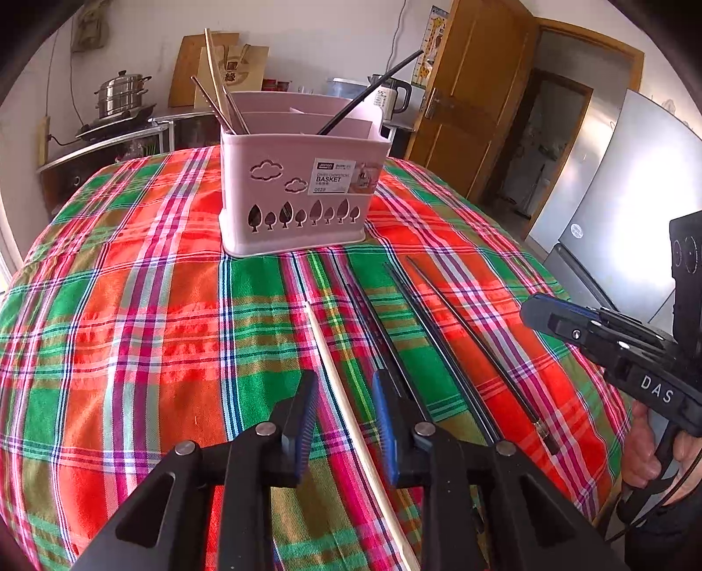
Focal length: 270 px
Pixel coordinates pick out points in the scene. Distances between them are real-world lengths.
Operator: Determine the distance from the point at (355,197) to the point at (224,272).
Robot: Roughly 5.4 inches.
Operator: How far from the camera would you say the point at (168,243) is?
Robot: It's 8.3 inches away.
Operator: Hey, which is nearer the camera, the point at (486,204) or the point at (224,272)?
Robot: Closer: the point at (224,272)
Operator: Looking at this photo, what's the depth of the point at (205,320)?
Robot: 6.8 inches from the camera.
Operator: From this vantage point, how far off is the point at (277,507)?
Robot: That's 4.2 inches.
